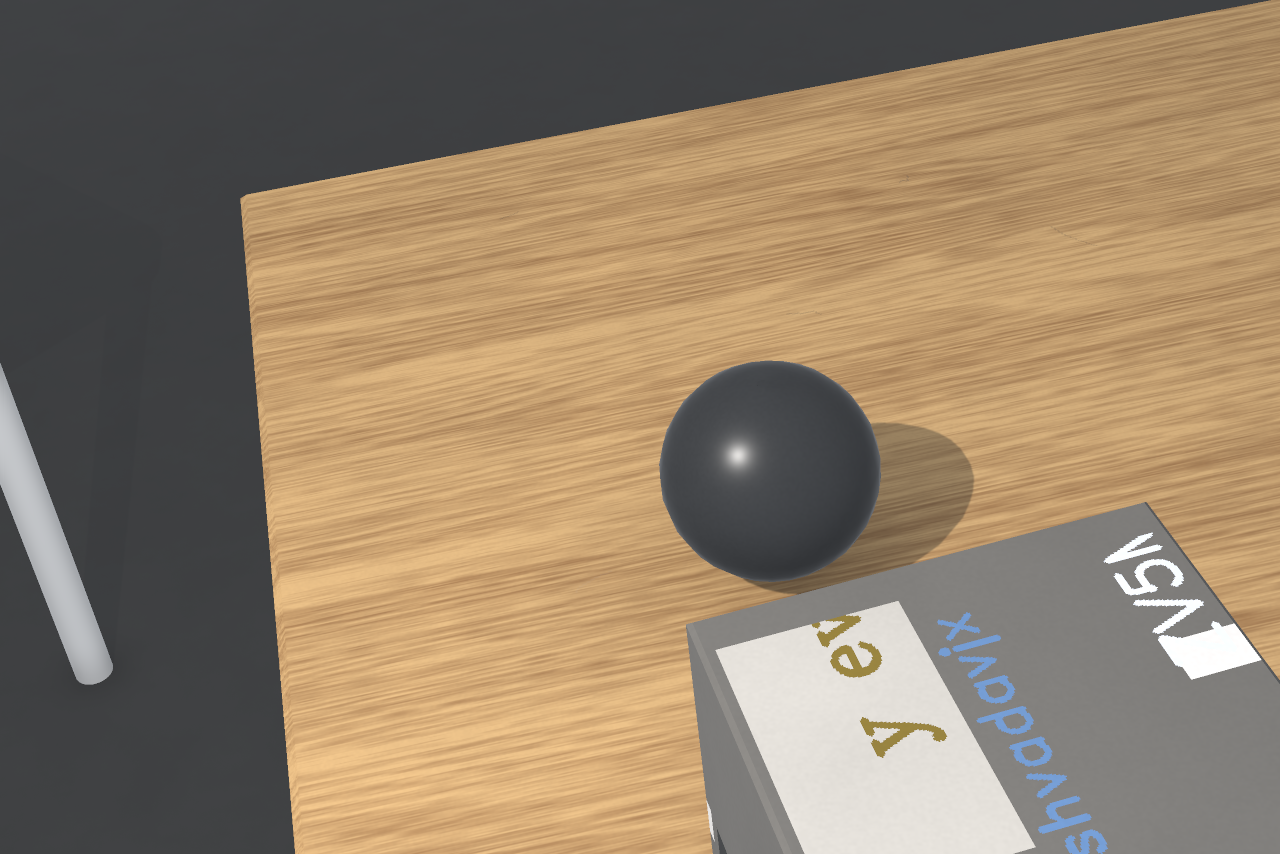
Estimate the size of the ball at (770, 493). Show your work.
Actual size ≈ 4.2 cm
Edge pixels: (770, 361), (770, 581)
Size in pixels = 581 - 361 = 220 px
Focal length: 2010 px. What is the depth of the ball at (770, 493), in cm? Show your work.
Depth = focal length · actual size / size in pixels = 2010 · 4.2 / 220 = 38.4 cm
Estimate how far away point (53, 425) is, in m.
1.746
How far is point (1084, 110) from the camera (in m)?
0.523
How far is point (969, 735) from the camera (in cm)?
26.1
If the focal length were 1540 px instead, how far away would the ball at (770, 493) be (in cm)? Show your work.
Depth = focal length · actual size / size in pixels = 1540 · 4.2 / 220 = 29.4 cm
